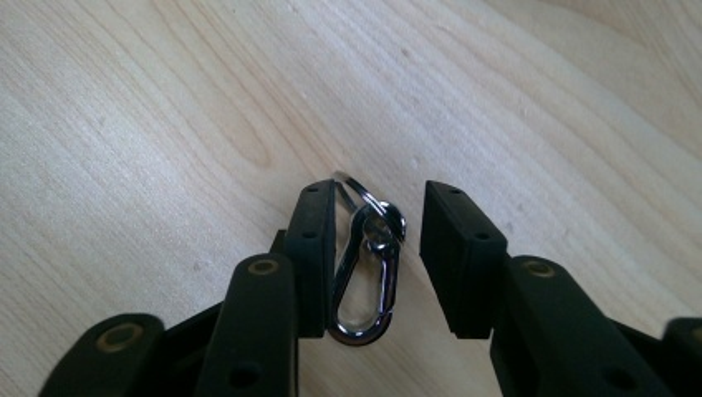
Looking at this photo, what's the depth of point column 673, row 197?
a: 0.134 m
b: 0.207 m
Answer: a
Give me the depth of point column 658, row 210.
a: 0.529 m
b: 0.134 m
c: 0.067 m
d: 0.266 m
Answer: b
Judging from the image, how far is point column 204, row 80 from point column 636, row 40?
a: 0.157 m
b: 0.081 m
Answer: a
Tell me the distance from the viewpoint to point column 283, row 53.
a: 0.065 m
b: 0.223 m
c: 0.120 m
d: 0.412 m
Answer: c
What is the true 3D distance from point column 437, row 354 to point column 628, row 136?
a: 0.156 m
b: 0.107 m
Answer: b
